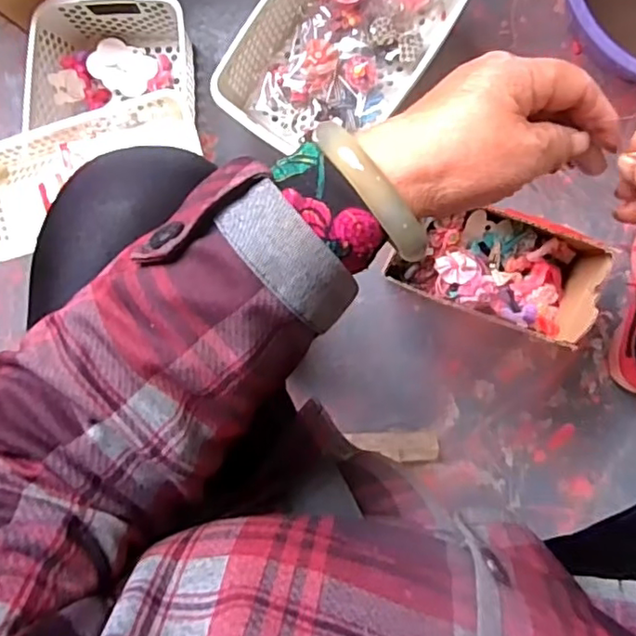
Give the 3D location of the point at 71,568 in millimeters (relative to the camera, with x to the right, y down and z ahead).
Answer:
(-89, 86, 236)

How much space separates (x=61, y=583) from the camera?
8.94 inches

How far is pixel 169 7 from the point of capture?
2.188ft

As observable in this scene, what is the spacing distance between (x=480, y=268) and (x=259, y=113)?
1.116ft

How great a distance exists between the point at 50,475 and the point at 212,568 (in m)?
0.075

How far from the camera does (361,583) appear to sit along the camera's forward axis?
0.254m

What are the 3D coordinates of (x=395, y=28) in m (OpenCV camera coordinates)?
(0.100, -0.376, 0.707)

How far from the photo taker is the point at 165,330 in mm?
251

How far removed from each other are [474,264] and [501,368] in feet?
0.576

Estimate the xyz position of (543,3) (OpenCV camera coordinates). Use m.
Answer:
(0.295, -0.415, 0.713)

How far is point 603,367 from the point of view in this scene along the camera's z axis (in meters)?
0.753

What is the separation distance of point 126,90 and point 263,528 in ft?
2.157

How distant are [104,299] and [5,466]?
74 mm

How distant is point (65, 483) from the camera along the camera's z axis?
260 mm

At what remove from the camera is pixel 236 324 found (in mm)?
250

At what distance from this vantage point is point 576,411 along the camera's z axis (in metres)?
0.764

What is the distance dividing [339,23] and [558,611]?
0.661 meters

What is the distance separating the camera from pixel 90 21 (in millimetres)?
713
